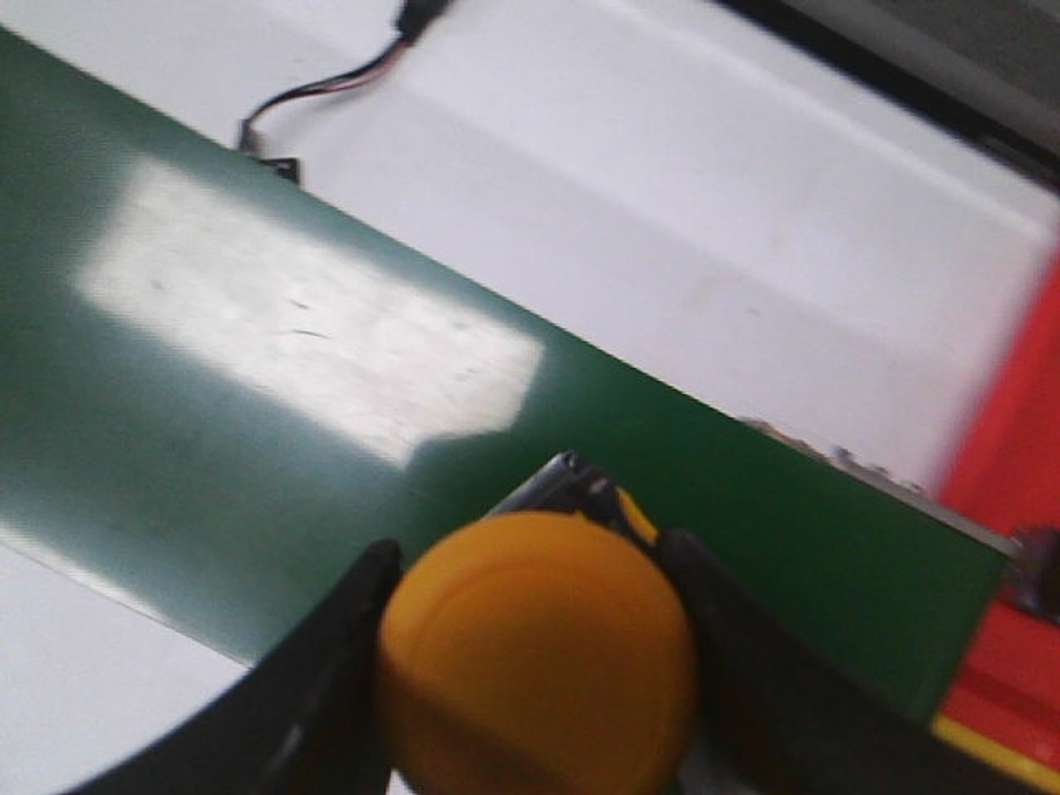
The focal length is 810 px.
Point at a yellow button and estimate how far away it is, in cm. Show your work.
Location: (535, 656)
Edge pixels: (378, 653), (694, 653)
Span in the image = 694 − 378 = 316 px
Real span ≈ 3.3 cm
Depth = focal length × real span / span in the image = 810 × 3.3 / 316 = 8.5 cm
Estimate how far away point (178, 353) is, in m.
0.27
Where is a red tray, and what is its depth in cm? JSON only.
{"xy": [1014, 496], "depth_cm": 35.6}
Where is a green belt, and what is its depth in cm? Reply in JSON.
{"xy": [332, 433], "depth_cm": 27.2}
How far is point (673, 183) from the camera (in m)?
0.36
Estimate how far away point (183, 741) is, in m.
0.07
